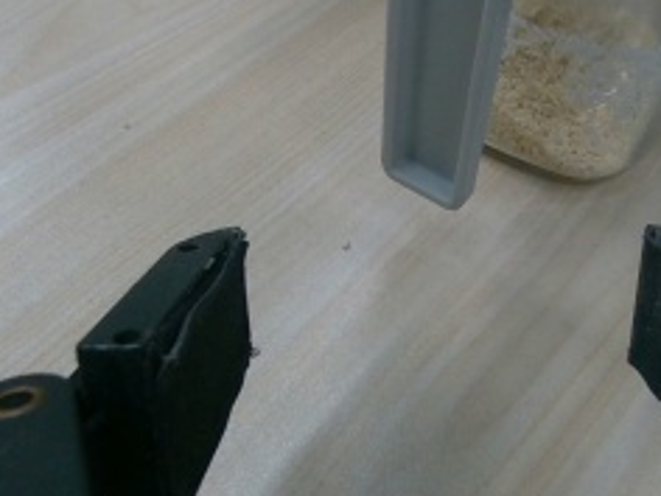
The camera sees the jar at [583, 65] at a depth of 13.0 cm.
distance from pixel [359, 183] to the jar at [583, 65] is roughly 6.7 cm
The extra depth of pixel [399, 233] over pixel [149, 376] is 9.4 cm.
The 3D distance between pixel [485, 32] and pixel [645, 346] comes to 5.8 cm.
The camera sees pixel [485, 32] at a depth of 10.1 cm.
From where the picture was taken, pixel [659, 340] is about 8.6 cm away.
